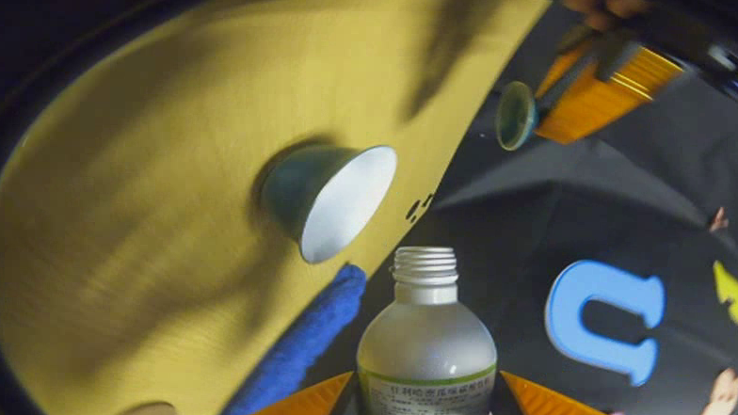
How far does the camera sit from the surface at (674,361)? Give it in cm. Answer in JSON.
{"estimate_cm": 28.1}

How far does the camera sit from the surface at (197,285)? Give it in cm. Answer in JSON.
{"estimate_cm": 13.0}

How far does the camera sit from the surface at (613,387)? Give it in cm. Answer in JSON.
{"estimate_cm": 29.1}

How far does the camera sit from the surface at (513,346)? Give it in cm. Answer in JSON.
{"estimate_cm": 39.6}

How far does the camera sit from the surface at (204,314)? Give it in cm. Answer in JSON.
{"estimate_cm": 14.2}

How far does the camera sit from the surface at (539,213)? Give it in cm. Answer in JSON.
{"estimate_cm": 58.0}

